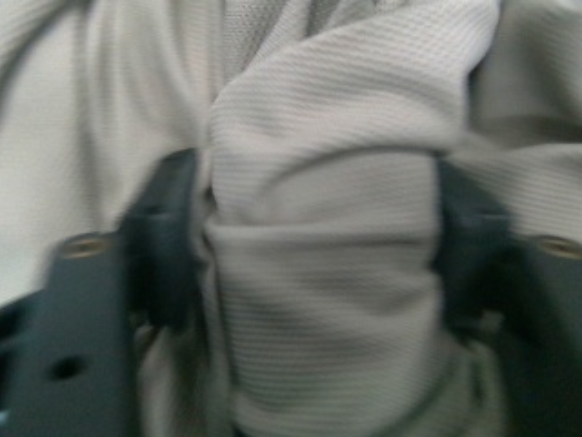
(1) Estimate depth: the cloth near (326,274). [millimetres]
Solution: About 78 millimetres
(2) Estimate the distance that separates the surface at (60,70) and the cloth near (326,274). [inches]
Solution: About 3.2 inches
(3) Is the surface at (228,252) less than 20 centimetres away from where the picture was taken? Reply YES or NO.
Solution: YES
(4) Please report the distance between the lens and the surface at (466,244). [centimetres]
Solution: About 7.4 centimetres
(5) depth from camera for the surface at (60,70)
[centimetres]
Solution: About 9.4 centimetres
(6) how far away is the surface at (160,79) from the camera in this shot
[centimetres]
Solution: About 9.4 centimetres
